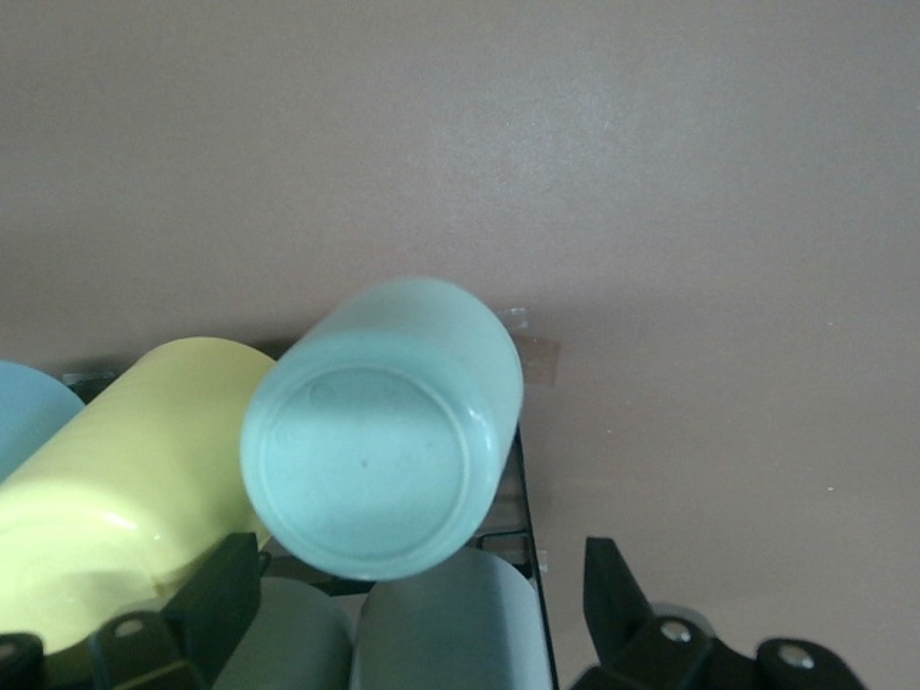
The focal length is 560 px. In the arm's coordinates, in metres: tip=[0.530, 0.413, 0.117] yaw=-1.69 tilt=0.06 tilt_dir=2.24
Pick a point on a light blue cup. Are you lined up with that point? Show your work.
Light blue cup: pixel (378, 427)
Going straight down, the gripper lands at: (449, 425)
Gap right in the picture ≈ -0.005 m
Gap up in the picture ≈ 0.050 m
Picture right, in the arm's axes = (cos(yaw), sin(yaw)) = (cos(-1.69), sin(-1.69)) = (-0.119, -0.993)
Picture up, in the arm's axes = (-sin(yaw), cos(yaw)) = (0.993, -0.119)
Move = gap right × picture right + gap up × picture up = -0.005 × (-0.119, -0.993) + 0.050 × (0.993, -0.119) = (0.050, -0.001) m
New position = tip + move = (0.530, 0.413) + (0.050, -0.001) = (0.580, 0.412) m
Distance to move = √(0.050² + (-0.001)²) = 0.050 m
Lined up (within 0.02 m)? 0.050 ≥ 0.02, so no
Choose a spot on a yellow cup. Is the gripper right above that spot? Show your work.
Yellow cup: pixel (120, 506)
Going straight down, the gripper lands at: (449, 425)
Gap right in the picture ≈ -0.061 m
Gap up in the picture ≈ 0.033 m (measured parallel to the ground, though from here the point appears below the landing spot)
Picture right, in the arm's axes = (cos(yaw), sin(yaw)) = (cos(-1.69), sin(-1.69)) = (-0.119, -0.993)
Picture up, in the arm's axes = (-sin(yaw), cos(yaw)) = (0.993, -0.119)
Move = gap right × picture right + gap up × picture up = -0.061 × (-0.119, -0.993) + 0.033 × (0.993, -0.119) = (0.040, 0.057) m
New position = tip + move = (0.530, 0.413) + (0.040, 0.057) = (0.570, 0.470) m
Distance to move = √(0.040² + 0.057²) = 0.070 m
Lined up (within 0.02 m)? 0.070 ≥ 0.02, so no
